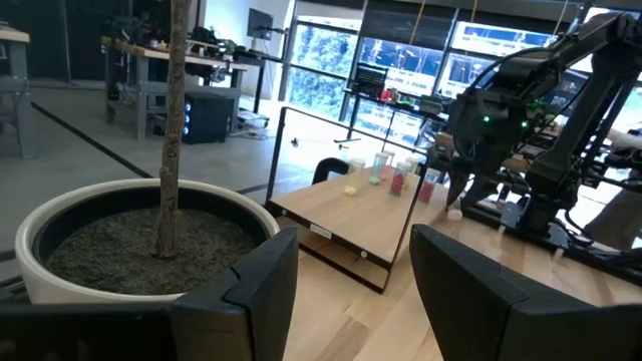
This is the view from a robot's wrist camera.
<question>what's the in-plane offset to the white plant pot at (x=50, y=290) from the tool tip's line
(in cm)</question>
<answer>left 12.2; down 3.1</answer>
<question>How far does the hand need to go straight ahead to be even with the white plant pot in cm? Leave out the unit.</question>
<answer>1.2</answer>
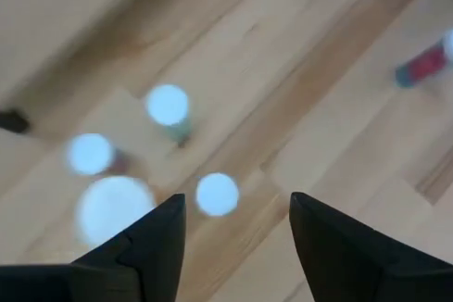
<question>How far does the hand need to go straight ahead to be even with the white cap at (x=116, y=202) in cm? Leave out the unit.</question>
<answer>5.7</answer>
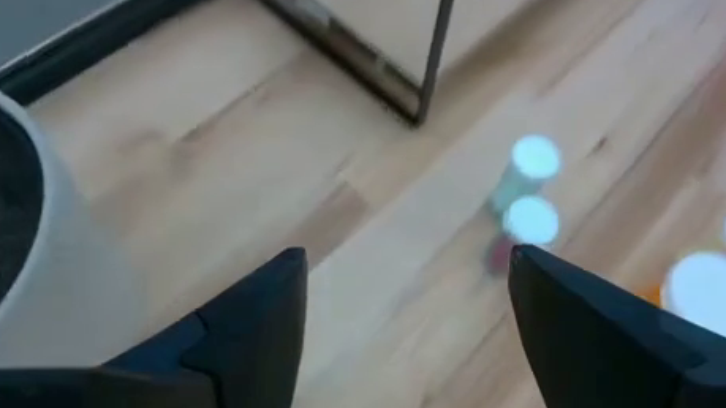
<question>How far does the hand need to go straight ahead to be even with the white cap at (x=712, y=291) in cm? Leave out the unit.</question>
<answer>11.8</answer>
